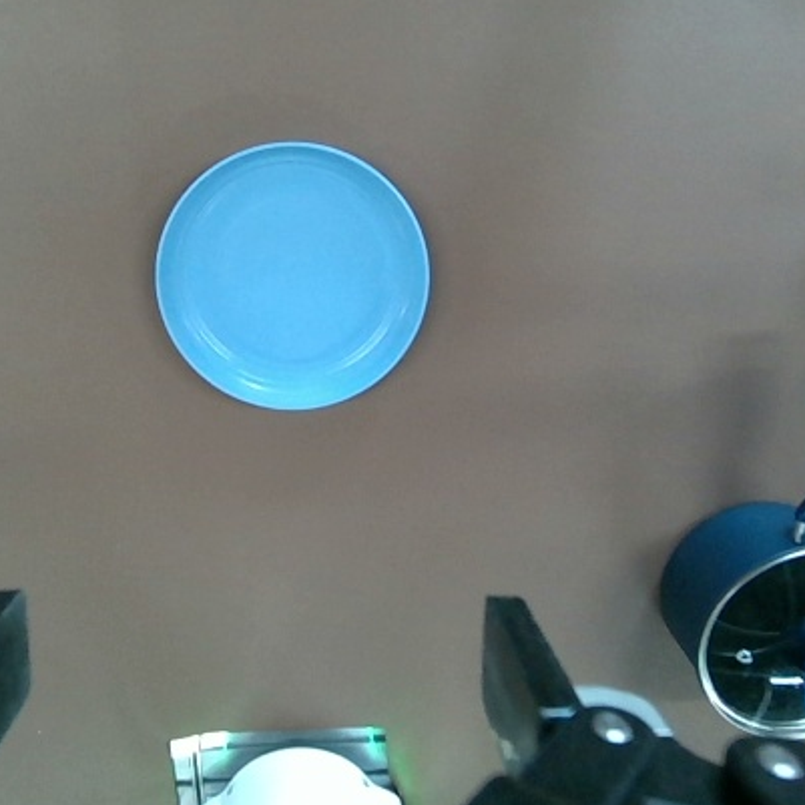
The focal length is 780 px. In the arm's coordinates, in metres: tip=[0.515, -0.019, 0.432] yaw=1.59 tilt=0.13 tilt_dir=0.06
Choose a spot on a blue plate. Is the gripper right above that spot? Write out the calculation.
Blue plate: at (294, 259)
Spot straight below the gripper: (290, 272)
Gap right in the picture ≈ 0.003 m
Gap up in the picture ≈ 0.009 m
Picture right, in the arm's axes = (cos(yaw), sin(yaw)) = (cos(1.59), sin(1.59)) = (-0.019, 1.000)
Picture up, in the arm's axes = (-sin(yaw), cos(yaw)) = (-1.000, -0.019)
Move = gap right · picture right + gap up · picture up = 0.003 · (-0.019, 1.000) + 0.009 · (-1.000, -0.019) = (-0.009, 0.003) m
Goal = tip + move = (0.515, -0.019) + (-0.009, 0.003) = (0.506, -0.016) m
Length of the move = √((-0.009)² + 0.003²) = 0.009 m
Lined up (within 0.02 m)? 0.009 < 0.02, so yes
